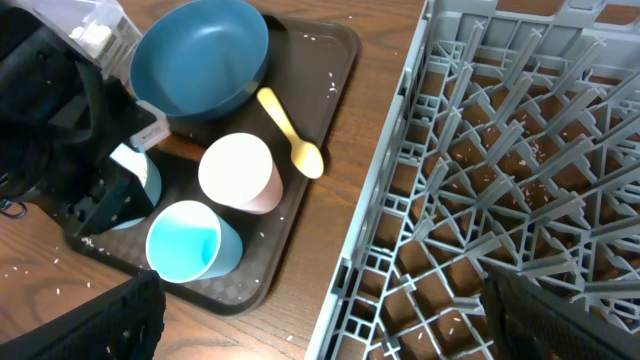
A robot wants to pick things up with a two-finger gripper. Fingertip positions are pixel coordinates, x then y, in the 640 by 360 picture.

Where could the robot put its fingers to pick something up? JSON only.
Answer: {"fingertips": [[239, 220], [273, 147]]}

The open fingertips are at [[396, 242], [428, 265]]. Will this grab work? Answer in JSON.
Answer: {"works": false, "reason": "misses"}

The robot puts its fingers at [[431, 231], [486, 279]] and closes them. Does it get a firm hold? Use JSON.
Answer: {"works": false, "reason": "finger_hits_object"}

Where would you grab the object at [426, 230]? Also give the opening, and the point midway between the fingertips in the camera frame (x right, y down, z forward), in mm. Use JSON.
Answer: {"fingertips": [[405, 218], [437, 239]], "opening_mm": 34, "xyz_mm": [98, 47, 302]}

